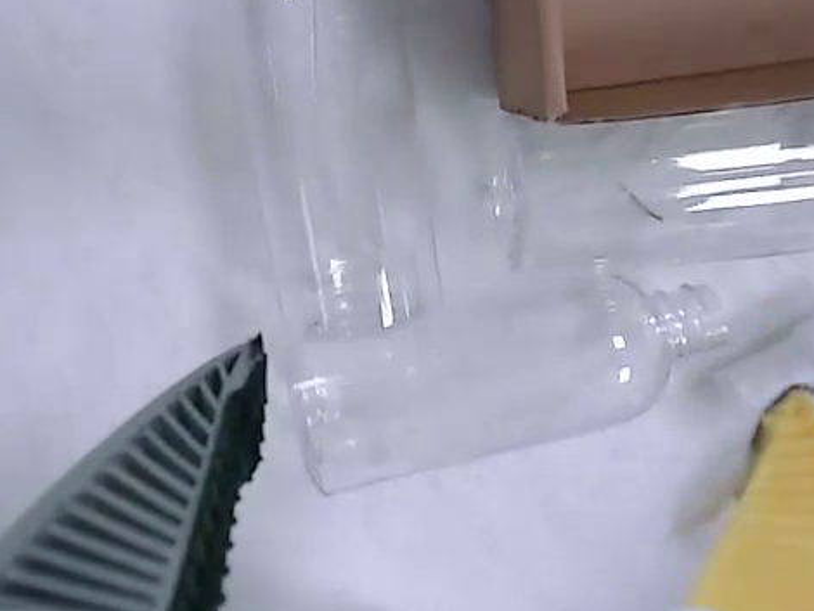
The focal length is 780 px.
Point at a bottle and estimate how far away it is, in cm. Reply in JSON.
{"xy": [328, 109], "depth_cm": 21.2}
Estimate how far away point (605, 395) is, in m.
0.226
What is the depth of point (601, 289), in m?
0.220
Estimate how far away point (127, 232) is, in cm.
22.0
